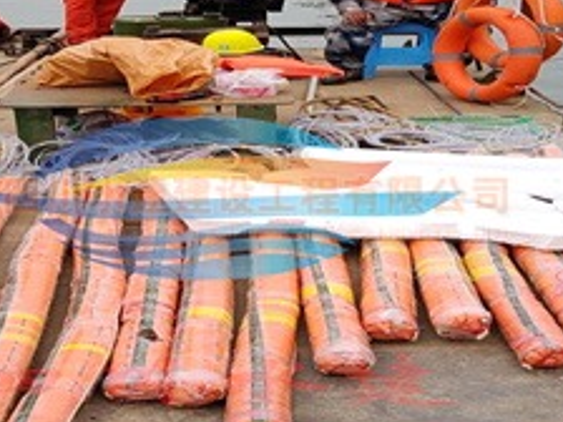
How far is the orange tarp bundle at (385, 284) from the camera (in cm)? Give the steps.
Opposite edges: (381, 239), (389, 342)
Physical span ≈ 38.9 cm
Span in pixels = sqrt((389 - 381)^2 + (342 - 239)^2) = 103 px
Focal length ≈ 1060 px
Distance from the camera = focal length * physical span / span in pixels = 1060 * 38.9 / 103 = 400.3 cm
